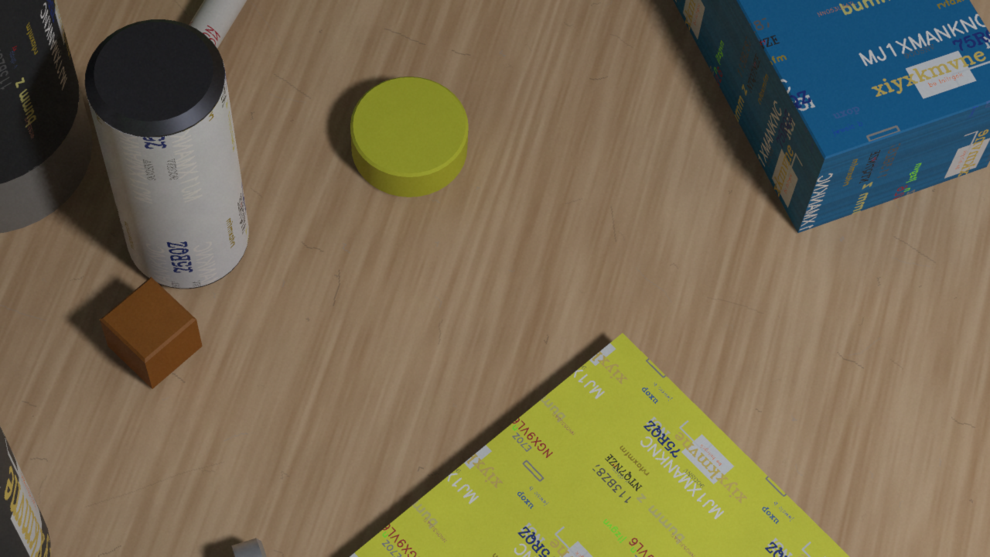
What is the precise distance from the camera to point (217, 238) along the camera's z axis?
0.82m

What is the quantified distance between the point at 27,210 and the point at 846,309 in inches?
14.15

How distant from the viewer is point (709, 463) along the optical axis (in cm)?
81.4

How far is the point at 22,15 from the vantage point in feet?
2.49

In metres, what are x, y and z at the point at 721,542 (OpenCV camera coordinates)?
(0.091, 0.107, 0.798)

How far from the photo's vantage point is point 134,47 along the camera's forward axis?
0.75 meters

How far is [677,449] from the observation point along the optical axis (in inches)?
32.13

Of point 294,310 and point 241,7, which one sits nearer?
point 294,310

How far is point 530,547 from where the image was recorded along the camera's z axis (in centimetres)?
79.4

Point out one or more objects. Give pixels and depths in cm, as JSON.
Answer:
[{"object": "can", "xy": [169, 151], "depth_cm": 75.2}]

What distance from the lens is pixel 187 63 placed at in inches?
29.57

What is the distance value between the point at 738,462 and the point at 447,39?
0.813 ft

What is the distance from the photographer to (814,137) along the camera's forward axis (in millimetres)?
828

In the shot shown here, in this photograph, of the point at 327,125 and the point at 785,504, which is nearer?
the point at 785,504

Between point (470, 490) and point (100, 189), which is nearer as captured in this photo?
point (470, 490)

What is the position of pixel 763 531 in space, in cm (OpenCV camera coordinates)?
(10.9, 10.2, 80.1)

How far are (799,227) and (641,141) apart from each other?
8.3cm

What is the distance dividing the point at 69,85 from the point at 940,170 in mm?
383
